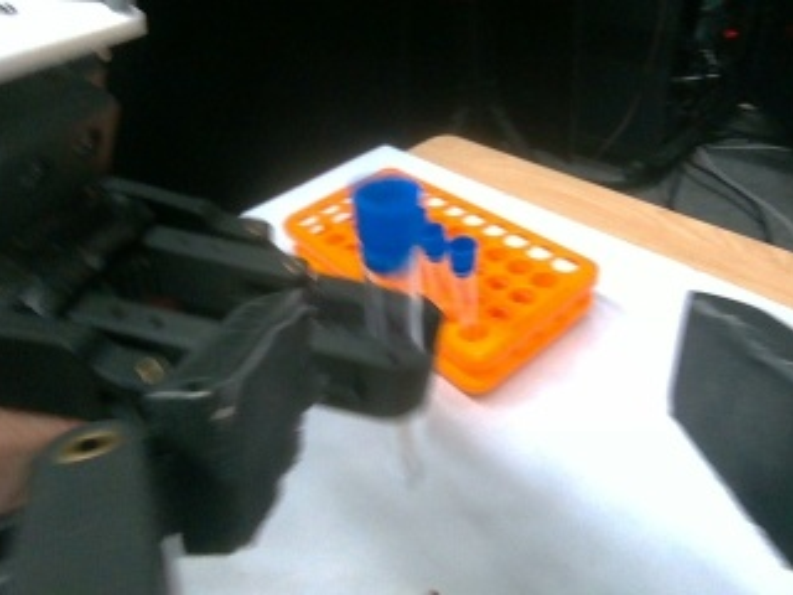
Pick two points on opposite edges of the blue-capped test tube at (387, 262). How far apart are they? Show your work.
True size ≈ 4.1 cm
Opposite edges: (387, 177), (387, 343)
Apparent size = 343 - 177 = 166 px
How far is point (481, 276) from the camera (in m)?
0.373
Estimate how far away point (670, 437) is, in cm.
31.6
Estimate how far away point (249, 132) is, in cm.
111.0
